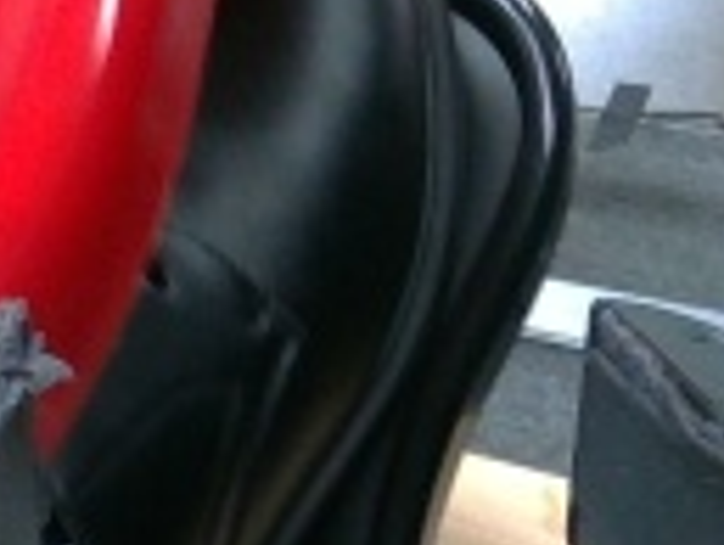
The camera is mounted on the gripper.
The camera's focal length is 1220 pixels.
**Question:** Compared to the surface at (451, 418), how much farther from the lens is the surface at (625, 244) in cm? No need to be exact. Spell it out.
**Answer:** one hundred twenty-three centimetres

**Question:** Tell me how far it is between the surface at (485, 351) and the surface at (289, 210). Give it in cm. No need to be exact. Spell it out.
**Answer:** seven centimetres

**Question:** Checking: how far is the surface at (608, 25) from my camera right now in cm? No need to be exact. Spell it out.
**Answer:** one hundred eighty-five centimetres

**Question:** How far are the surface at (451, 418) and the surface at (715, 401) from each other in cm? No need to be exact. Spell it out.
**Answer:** twenty-two centimetres

